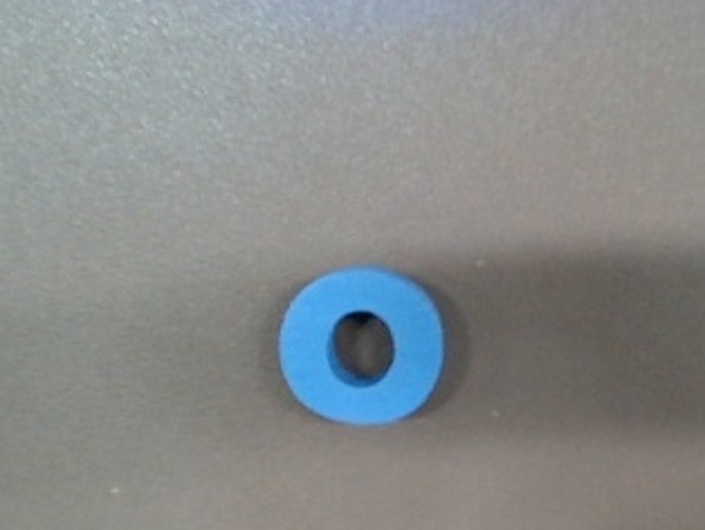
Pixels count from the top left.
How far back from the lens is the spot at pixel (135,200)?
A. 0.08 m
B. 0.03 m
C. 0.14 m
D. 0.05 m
C

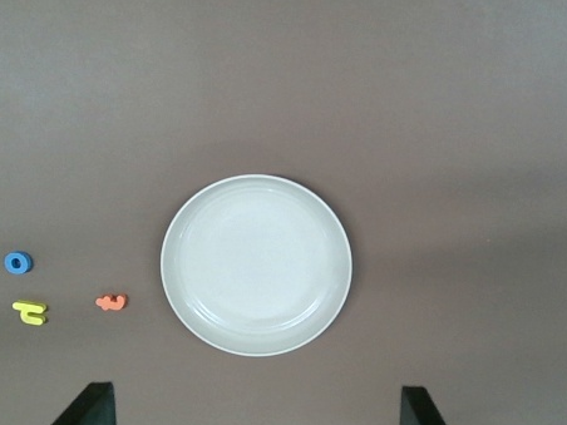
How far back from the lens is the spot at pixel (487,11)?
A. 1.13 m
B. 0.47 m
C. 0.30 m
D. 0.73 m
B

